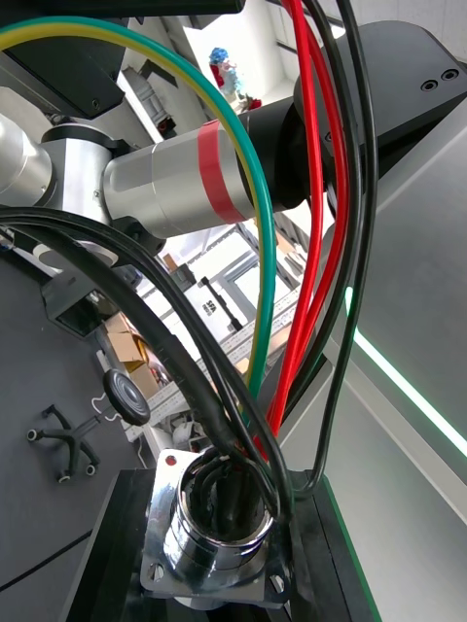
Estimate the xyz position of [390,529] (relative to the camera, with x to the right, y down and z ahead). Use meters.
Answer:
(0.063, 0.087, 0.149)

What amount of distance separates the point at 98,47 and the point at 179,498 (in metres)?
0.148

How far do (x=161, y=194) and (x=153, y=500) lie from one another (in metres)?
0.298

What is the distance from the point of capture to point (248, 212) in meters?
0.340

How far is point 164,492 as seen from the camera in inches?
4.00

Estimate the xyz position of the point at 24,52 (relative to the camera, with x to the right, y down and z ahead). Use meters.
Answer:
(-0.067, -0.084, 0.123)

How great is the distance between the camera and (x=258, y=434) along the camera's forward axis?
91 mm

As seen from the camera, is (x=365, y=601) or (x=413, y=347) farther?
(x=413, y=347)

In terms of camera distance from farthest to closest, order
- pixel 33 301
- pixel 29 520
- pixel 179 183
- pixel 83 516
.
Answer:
pixel 33 301 → pixel 83 516 → pixel 29 520 → pixel 179 183

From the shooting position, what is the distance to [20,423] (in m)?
1.812

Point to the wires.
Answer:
[310,243]

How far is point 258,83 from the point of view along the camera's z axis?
10.298 ft

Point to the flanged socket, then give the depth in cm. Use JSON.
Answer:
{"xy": [208, 548], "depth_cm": 8.5}

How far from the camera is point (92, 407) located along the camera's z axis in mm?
2580

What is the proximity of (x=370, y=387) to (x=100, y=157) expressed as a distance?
0.329 meters

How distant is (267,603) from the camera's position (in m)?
0.080

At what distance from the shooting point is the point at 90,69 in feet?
0.437

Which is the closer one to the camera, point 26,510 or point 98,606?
point 98,606

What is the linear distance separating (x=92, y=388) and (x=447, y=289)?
109.97 inches
